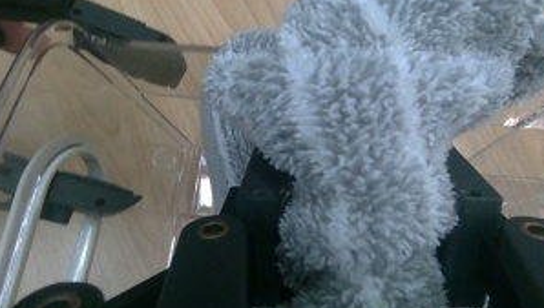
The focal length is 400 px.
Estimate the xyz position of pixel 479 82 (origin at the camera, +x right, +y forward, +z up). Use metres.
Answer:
(0.041, 0.074, 0.014)

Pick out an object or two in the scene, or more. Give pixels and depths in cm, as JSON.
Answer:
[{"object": "grey fluffy towel", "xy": [386, 88], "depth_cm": 7.3}]

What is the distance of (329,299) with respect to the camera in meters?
0.076

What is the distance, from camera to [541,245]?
62 mm

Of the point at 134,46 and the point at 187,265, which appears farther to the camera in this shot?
the point at 134,46

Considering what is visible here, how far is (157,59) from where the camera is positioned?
0.140 m

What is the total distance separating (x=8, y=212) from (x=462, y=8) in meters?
0.126

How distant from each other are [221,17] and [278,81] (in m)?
0.214

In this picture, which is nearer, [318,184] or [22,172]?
[318,184]

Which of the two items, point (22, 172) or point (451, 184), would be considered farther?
point (22, 172)

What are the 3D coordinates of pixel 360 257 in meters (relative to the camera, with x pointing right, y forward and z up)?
(0.017, 0.073, -0.019)

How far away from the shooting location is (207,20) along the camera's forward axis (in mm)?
277

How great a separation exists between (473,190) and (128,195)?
102 mm

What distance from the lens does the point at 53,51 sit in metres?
0.133

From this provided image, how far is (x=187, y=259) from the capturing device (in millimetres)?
65

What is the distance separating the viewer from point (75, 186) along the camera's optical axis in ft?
0.408

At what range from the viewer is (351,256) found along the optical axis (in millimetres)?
73

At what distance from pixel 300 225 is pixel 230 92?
0.034m
